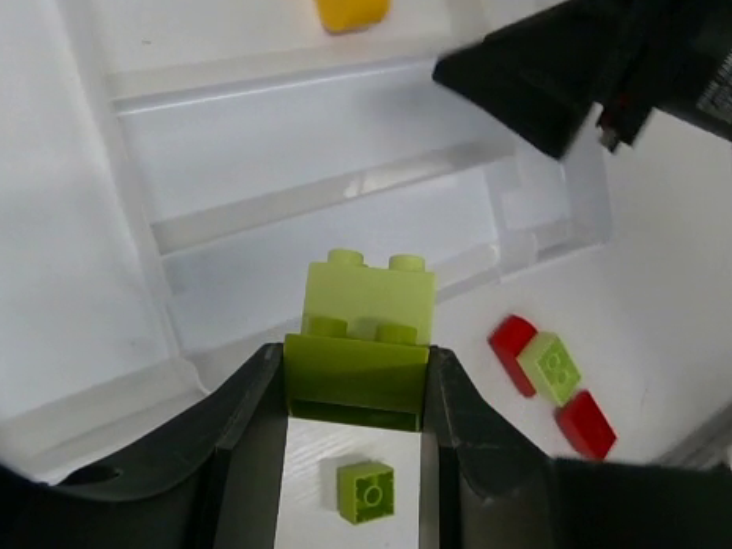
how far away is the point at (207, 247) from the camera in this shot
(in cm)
36 cm
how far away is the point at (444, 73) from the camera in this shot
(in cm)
30 cm
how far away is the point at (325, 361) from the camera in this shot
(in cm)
14 cm
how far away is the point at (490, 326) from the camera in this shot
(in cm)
48 cm
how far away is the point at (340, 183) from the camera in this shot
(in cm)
40 cm
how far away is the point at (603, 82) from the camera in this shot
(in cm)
27 cm
